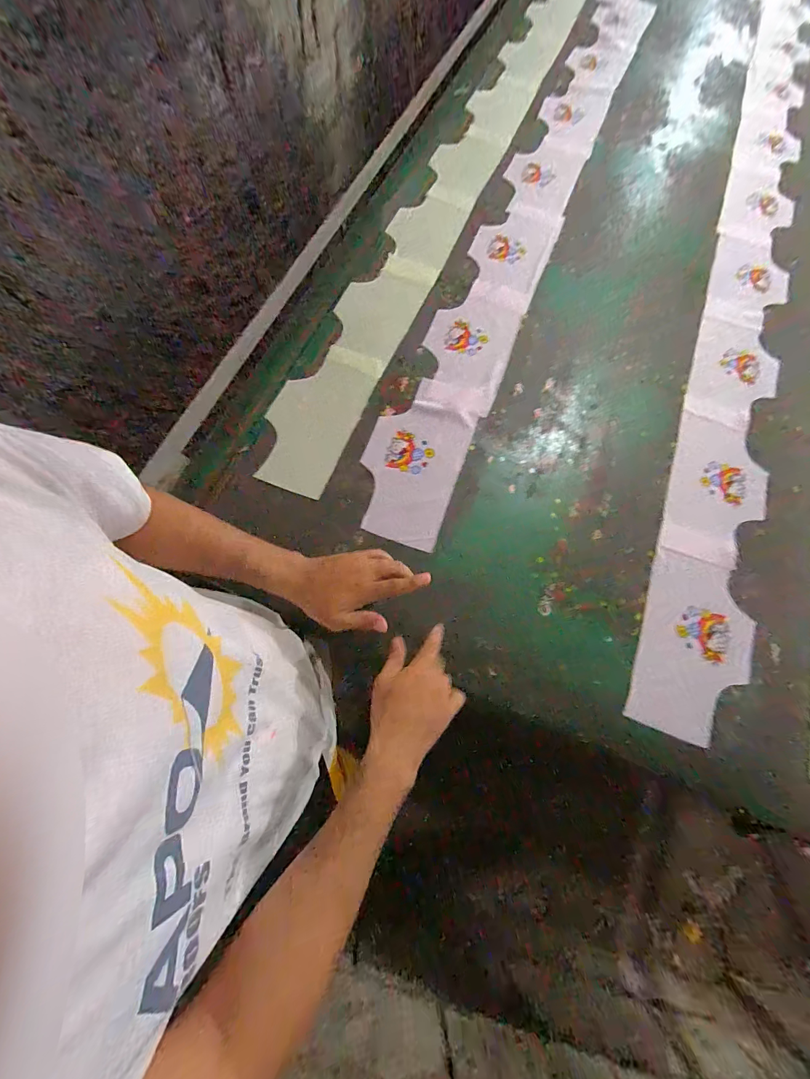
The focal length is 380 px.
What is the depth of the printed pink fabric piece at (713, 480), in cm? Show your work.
Edges: (730, 428), (704, 561)
Physical size: about 24.0 cm
Apparent size = sqrt((730 - 704)^2 + (561 - 428)^2) = 136 px
Distance from the camera = focal length * physical size / apparent size = 380 * 24.0 / 136 = 67.1 cm
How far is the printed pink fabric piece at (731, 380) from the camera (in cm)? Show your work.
Edges: (748, 329), (719, 422)
Physical size: about 19.6 cm
Apparent size = sqrt((748 - 719)^2 + (422 - 329)^2) = 97 px
Distance from the camera = focal length * physical size / apparent size = 380 * 19.6 / 97 = 76.8 cm
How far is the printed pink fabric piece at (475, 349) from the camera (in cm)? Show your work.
Edges: (489, 283), (447, 407)
Physical size: about 26.1 cm
Apparent size = sqrt((489 - 447)^2 + (407 - 283)^2) = 131 px
Distance from the camera = focal length * physical size / apparent size = 380 * 26.1 / 131 = 75.7 cm
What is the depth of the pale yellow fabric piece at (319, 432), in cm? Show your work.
Edges: (347, 348), (277, 487)
Physical size: about 27.8 cm
Apparent size = sqrt((347 - 277)^2 + (487 - 348)^2) = 156 px
Distance from the camera = focal length * physical size / apparent size = 380 * 27.8 / 156 = 67.7 cm
